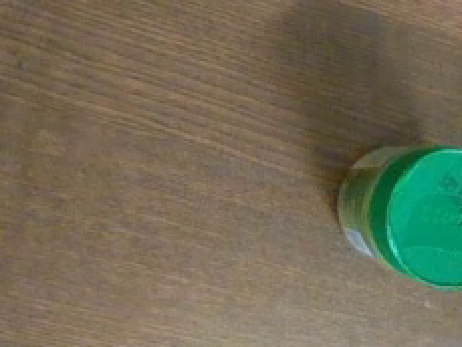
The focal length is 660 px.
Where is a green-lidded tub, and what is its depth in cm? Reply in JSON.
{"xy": [424, 196], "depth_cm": 29.7}
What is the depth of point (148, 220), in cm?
36.7
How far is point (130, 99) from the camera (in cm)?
36.4
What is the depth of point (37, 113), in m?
0.356
